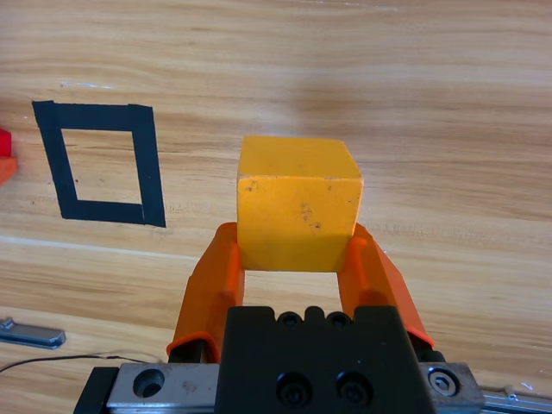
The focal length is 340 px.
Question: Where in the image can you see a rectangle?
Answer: (102, 163)

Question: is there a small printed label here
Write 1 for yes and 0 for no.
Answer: 0

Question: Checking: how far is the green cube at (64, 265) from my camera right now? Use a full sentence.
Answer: This image doesn't seem to have a green cube in it.

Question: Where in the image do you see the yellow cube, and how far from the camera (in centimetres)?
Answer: (297, 204), 12.0 centimeters

